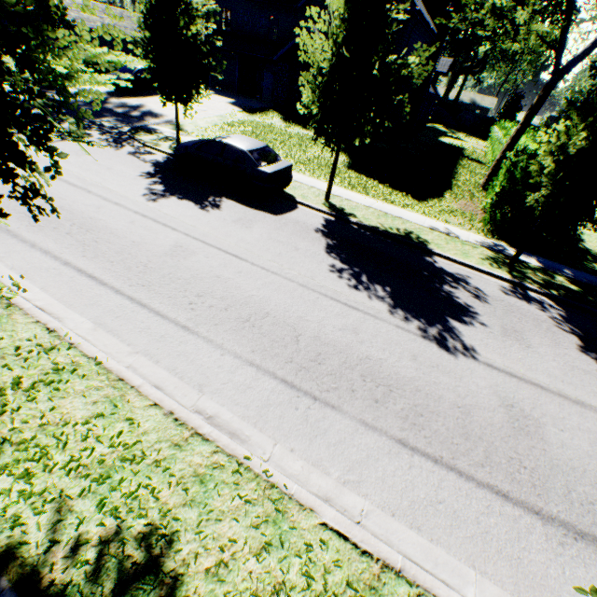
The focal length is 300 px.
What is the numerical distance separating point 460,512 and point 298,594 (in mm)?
2335

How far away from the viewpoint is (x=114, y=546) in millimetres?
2984

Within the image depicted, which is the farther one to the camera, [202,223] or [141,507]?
[202,223]

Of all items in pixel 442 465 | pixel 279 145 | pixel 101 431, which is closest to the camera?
pixel 101 431

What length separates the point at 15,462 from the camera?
3.32 metres

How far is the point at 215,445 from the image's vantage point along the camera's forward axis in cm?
391

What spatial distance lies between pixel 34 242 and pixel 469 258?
12.3 meters

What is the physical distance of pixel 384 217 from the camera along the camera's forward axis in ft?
38.8

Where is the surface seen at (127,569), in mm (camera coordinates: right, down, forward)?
(-1648, 2608, 2873)

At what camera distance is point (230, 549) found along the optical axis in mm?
3121

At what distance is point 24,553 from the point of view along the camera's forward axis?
2.83 metres

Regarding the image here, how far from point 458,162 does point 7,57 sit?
80.0 ft

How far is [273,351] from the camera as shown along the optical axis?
550 cm

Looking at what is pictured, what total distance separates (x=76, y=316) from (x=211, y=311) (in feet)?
7.56

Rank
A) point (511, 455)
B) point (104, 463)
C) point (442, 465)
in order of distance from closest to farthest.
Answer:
1. point (104, 463)
2. point (442, 465)
3. point (511, 455)

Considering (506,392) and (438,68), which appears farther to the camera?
(438,68)

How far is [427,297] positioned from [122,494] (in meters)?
7.42

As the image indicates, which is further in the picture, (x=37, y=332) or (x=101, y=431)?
(x=37, y=332)

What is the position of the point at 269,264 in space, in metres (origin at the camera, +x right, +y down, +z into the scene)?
(-0.77, -0.89, 7.80)

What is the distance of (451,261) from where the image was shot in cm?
998

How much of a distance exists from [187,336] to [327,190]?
8.79 metres

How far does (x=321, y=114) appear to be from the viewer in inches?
417

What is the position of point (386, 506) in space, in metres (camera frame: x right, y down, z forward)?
(1.13, 2.65, 3.82)
